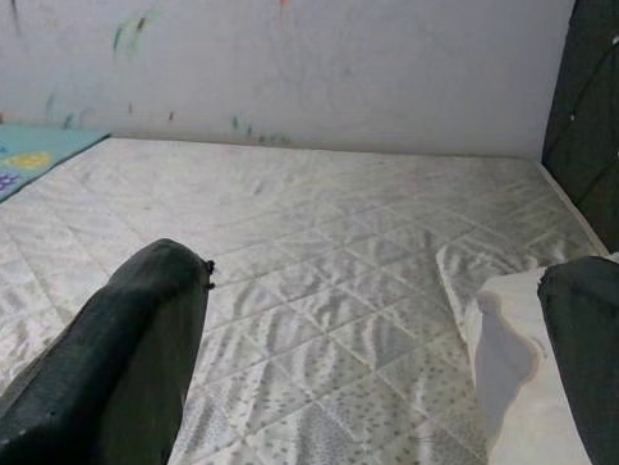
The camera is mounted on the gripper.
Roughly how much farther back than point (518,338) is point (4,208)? 57.8cm
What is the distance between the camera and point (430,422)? 62.7cm
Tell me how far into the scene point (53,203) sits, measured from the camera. 117.1cm
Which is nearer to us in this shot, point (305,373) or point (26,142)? Point (305,373)
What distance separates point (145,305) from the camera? 7.3cm
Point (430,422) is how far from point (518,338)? 15.3cm
